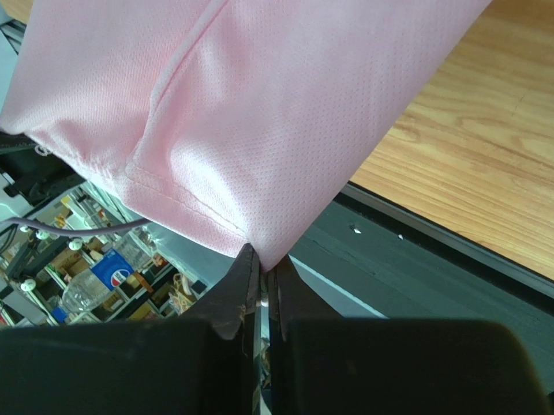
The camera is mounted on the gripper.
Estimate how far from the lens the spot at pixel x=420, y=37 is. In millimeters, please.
Around 110 millimeters.
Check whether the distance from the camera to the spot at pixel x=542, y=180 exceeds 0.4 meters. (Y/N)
N.
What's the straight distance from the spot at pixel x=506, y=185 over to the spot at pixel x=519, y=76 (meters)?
~0.055 meters
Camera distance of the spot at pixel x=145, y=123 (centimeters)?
Its depth is about 16.6 centimeters.
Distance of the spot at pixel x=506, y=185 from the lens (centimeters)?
Around 17.8 centimeters.
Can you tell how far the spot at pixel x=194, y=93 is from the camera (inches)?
Depth: 5.7 inches.
